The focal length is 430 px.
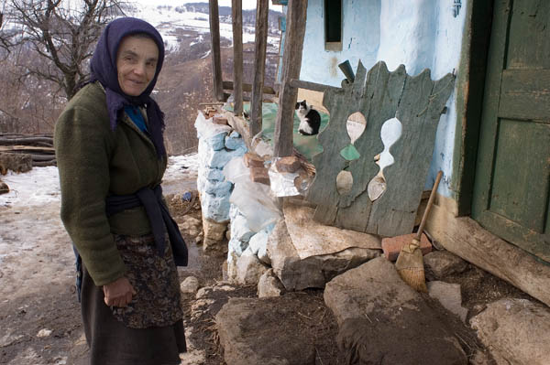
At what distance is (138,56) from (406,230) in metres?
2.20

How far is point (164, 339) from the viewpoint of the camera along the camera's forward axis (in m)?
1.78

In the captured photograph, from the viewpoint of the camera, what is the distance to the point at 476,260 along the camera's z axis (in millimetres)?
2629

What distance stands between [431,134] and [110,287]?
2.21 metres

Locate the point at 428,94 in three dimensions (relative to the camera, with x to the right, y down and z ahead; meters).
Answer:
(0.99, -0.57, 2.80)

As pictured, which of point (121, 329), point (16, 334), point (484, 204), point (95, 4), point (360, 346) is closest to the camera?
point (121, 329)

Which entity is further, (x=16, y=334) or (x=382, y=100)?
(x=16, y=334)

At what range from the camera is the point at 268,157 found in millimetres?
4031

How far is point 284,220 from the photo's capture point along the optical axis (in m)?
3.31

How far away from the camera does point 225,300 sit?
3148 millimetres

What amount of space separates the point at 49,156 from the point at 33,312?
7581 mm

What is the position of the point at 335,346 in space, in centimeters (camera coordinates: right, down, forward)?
(33, 88, 232)

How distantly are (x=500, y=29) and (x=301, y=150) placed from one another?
2.01m

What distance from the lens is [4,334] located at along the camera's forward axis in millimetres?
3941

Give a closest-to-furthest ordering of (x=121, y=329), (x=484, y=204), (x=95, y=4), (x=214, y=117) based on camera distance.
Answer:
(x=121, y=329), (x=484, y=204), (x=214, y=117), (x=95, y=4)

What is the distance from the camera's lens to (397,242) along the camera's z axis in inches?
116

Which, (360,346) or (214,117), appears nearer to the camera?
(360,346)

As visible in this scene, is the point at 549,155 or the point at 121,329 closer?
the point at 121,329

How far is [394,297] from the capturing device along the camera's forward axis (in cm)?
245

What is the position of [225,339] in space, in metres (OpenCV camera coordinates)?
(-0.28, 0.87, 2.39)

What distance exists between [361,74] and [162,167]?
161 centimetres

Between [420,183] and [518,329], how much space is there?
1.13 meters

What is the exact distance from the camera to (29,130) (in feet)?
56.2
